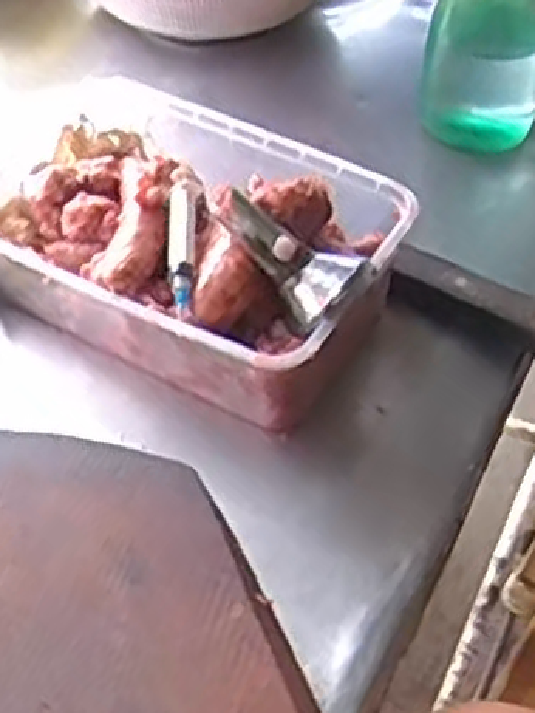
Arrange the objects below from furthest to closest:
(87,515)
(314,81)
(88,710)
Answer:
(314,81) → (87,515) → (88,710)

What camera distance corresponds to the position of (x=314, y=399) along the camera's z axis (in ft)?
1.984

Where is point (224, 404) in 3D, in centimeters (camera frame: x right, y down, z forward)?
(-2.3, 2.6, 60.4)

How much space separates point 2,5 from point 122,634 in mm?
698

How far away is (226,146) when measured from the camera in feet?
2.183

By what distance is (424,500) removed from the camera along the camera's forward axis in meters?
0.564

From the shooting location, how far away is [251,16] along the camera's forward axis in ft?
2.738

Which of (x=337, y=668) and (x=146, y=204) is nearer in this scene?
(x=337, y=668)

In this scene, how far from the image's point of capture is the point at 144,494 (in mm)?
467

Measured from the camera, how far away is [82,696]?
0.410m

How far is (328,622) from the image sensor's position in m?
0.529

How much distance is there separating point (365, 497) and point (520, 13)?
37.6 cm

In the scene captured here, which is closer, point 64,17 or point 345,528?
point 345,528

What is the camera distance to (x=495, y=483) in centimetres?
146.2

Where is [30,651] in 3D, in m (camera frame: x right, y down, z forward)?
(-0.089, 0.110, 0.423)

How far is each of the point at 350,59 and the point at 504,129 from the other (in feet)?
0.600

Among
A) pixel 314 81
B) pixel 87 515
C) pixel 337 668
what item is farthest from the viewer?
pixel 314 81

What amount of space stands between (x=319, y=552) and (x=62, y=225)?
238 mm

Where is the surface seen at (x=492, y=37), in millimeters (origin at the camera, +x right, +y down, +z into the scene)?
(152, -215, 694)

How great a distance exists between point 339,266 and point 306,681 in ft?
0.664

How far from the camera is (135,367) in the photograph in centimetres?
62.9

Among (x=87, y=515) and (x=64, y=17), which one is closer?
(x=87, y=515)

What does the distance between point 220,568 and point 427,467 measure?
0.583 ft
